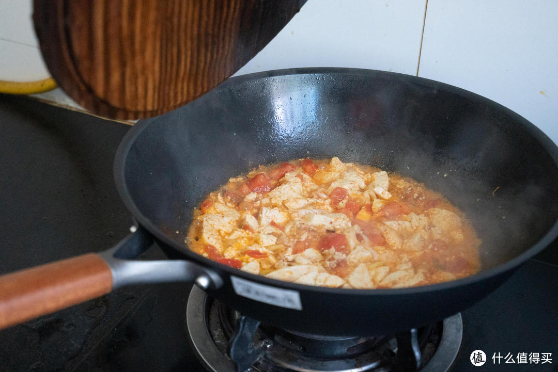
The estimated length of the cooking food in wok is 20.5 centimeters.
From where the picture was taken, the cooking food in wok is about 48.0 centimeters away.
